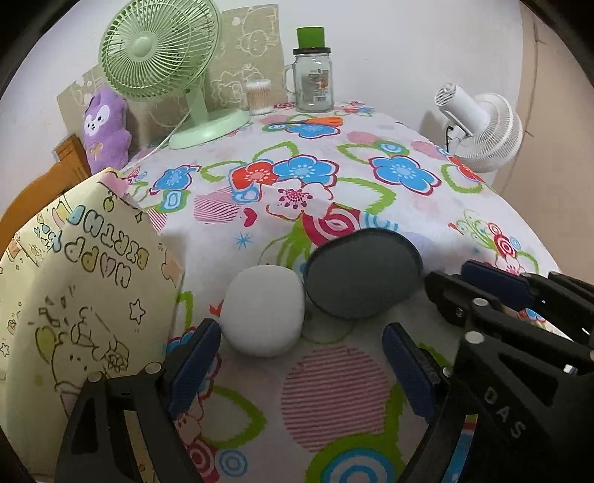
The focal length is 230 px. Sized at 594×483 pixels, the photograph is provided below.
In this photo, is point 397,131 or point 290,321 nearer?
point 290,321

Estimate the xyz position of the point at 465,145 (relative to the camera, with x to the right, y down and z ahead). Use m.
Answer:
(0.481, -0.331, 0.470)

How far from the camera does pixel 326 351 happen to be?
117mm

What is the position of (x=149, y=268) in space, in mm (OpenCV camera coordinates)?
(-88, 5, 113)

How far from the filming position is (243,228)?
0.595 ft

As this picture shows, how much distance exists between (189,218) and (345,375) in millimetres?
187

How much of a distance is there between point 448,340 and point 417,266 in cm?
5.1

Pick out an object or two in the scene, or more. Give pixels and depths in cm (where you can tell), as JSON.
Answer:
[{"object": "green fan", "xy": [160, 52]}, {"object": "glass jar", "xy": [314, 78]}, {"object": "dark disc", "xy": [362, 275], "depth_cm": 12.6}, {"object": "white fan", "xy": [483, 126]}, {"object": "yellow birthday-print bag", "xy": [85, 282]}, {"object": "flowered tablecloth", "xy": [334, 178], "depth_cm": 21.7}]

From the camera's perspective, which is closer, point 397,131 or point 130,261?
point 130,261

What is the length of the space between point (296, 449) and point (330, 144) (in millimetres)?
314

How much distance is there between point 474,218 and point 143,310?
27.3 cm

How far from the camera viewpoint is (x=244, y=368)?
0.372 ft

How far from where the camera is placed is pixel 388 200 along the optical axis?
19.1cm

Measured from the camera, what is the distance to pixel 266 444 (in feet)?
0.282

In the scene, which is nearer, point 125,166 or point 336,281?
point 336,281

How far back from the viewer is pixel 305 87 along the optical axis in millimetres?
343

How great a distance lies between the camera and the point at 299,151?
26.4 centimetres

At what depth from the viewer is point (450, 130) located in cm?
46.2
